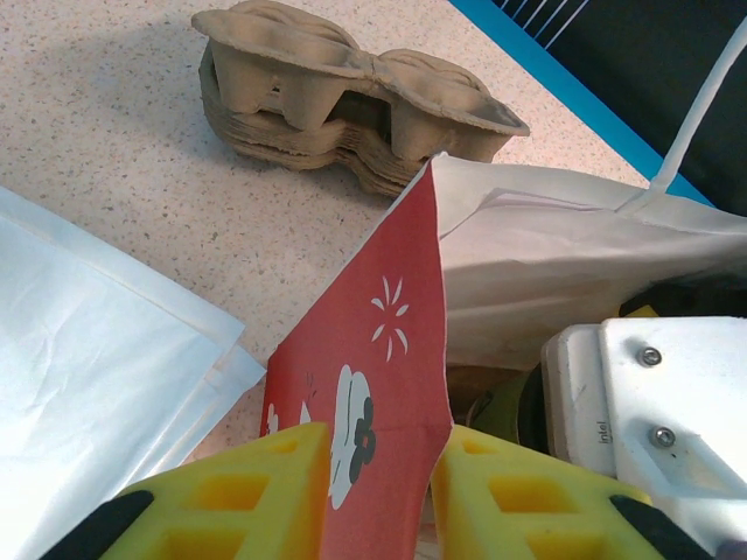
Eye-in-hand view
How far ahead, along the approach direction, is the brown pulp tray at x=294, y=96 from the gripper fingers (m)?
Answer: 0.218 meters
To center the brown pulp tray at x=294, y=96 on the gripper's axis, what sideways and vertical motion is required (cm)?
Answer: left: 5.2 centimeters; up: 4.8 centimeters
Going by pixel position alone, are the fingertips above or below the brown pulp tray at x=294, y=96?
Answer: below
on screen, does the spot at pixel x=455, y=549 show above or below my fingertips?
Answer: below
